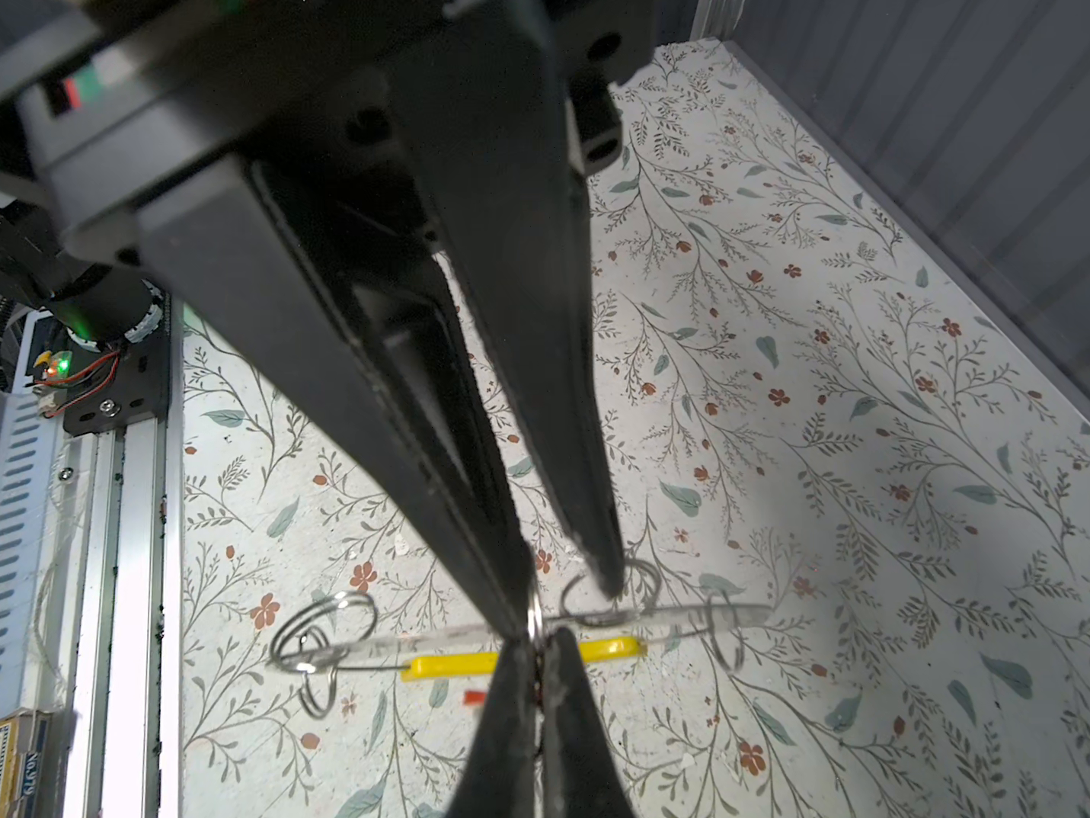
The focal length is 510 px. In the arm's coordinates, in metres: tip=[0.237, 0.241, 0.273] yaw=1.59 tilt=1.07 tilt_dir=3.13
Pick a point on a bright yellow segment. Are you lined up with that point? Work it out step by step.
Bright yellow segment: pixel (612, 651)
Where the gripper would land if it went straight down: (513, 714)
Error right in the picture ~ 0.063 m
Error up in the picture ~ 0.031 m
Picture right, in the arm's axes = (cos(yaw), sin(yaw)) = (cos(1.59), sin(1.59)) = (-0.019, 1.000)
Picture up, in the arm's axes = (-sin(yaw), cos(yaw)) = (-1.000, -0.019)
Move = error right * picture right + error up * picture up = 0.063 * (-0.019, 1.000) + 0.031 * (-1.000, -0.019) = (-0.032, 0.062) m
Goal = tip + move = (0.237, 0.241) + (-0.032, 0.062) = (0.205, 0.303) m
Distance to move = sqrt((-0.032)**2 + 0.062**2) = 0.070 m
Lined up (within 0.02 m)? 0.070 >= 0.02, so no
